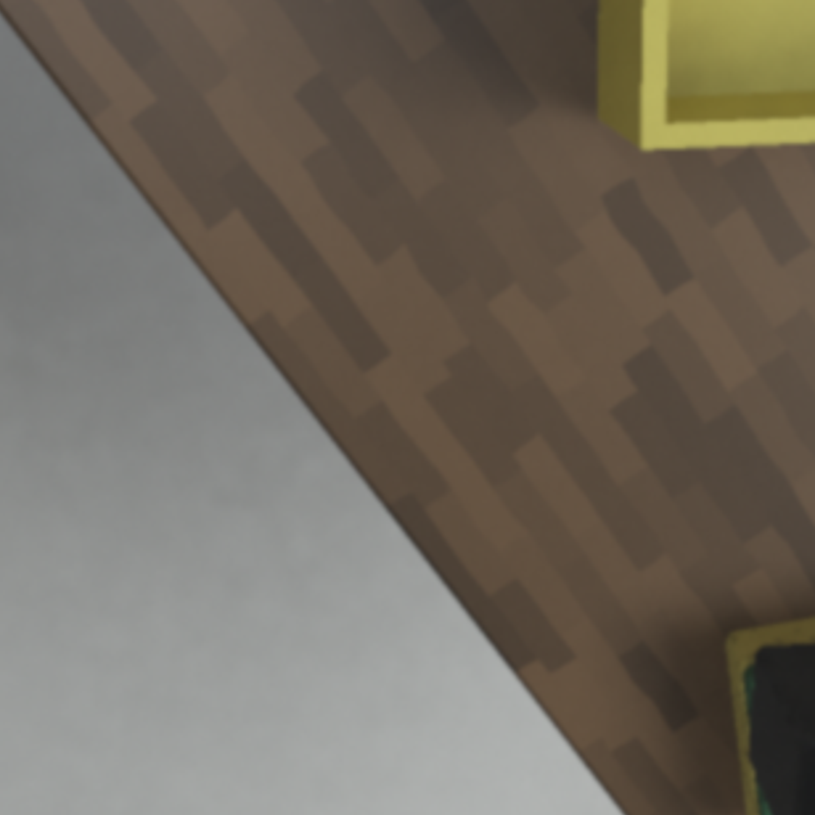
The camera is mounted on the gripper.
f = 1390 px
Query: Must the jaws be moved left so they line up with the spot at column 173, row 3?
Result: yes
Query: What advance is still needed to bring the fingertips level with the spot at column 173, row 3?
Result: 20.3 cm forward.
